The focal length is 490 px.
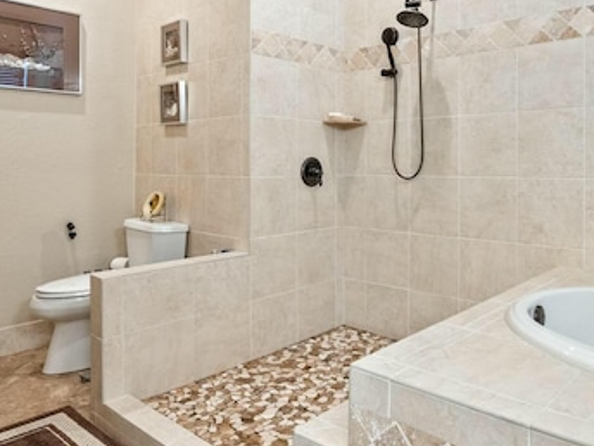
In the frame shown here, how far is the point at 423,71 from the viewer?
7.79 ft

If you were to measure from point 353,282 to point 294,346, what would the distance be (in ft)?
1.56

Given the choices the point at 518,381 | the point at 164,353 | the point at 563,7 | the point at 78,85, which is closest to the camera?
the point at 518,381

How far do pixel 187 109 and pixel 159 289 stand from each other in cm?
107

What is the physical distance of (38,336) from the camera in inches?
122

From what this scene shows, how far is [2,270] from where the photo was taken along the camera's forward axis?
2956 mm

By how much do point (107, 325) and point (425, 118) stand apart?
169 cm

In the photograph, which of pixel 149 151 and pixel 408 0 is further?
pixel 149 151

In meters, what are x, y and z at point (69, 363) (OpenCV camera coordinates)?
(-1.08, 0.67, 2.77)

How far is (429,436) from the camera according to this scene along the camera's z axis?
1.04 meters

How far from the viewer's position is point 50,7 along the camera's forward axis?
2909mm

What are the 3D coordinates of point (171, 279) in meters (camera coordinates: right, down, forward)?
(-0.52, 0.23, 2.29)

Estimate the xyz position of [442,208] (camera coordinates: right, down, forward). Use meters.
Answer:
(0.75, -0.08, 2.40)

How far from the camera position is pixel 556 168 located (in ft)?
6.36

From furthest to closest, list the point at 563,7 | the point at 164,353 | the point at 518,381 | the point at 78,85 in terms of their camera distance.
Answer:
the point at 78,85 → the point at 164,353 → the point at 563,7 → the point at 518,381

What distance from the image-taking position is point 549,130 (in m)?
1.93

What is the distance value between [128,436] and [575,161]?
2056 mm

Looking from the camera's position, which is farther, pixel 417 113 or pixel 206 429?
pixel 417 113

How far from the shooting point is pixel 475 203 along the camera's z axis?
2254 mm

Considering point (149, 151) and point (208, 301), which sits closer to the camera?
point (208, 301)

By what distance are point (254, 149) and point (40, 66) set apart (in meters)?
1.37

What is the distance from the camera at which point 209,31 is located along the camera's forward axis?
2.63 metres

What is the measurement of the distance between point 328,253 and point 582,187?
146cm
